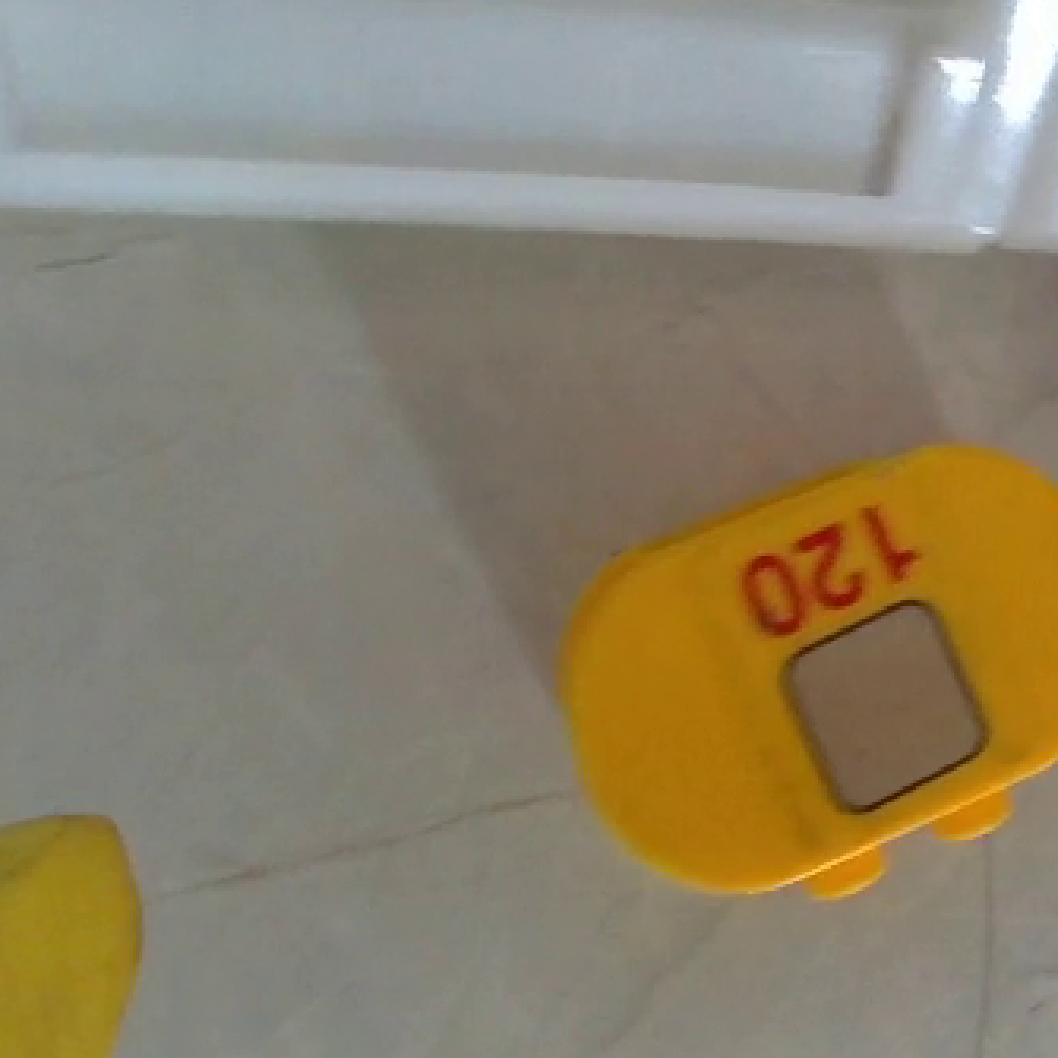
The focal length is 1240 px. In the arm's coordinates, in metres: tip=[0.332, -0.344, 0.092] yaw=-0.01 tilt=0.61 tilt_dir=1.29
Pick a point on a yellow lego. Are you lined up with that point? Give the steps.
Yellow lego: pixel (841, 664)
Going straight down, the gripper lands at: (646, 795)
Offset right in the image ≈ 0.021 m
Offset up in the image ≈ 0.013 m
Image right, in the arm's axes = (cos(yaw), sin(yaw)) = (cos(-0.01), sin(-0.01)) = (1.000, -0.010)
Image up, in the arm's axes = (-sin(yaw), cos(yaw)) = (0.010, 1.000)
Move = offset right × image right + offset up × image up = 0.021 × (1.000, -0.010) + 0.013 × (0.010, 1.000) = (0.021, 0.013) m
Goal = tip + move = (0.332, -0.344) + (0.021, 0.013) = (0.353, -0.331) m
Distance to move = √(0.021² + 0.013²) = 0.025 m
Lined up (within 0.02 m)? 0.025 ≥ 0.02, so no
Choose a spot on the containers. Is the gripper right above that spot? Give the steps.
Containers: pixel (443, 80)
Going straight down, the gripper lands at: (646, 795)
Offset right in the image ≈ -0.022 m
Offset up in the image ≈ 0.072 m
Image right, in the arm's axes = (cos(yaw), sin(yaw)) = (cos(-0.01), sin(-0.01)) = (1.000, -0.010)
Image up, in the arm's axes = (-sin(yaw), cos(yaw)) = (0.010, 1.000)
Move = offset right × image right + offset up × image up = -0.022 × (1.000, -0.010) + 0.072 × (0.010, 1.000) = (-0.021, 0.072) m
Goal = tip + move = (0.332, -0.344) + (-0.021, 0.072) = (0.311, -0.272) m
Distance to move = √((-0.021)² + 0.072²) = 0.075 m
Lined up (within 0.02 m)? 0.075 ≥ 0.02, so no
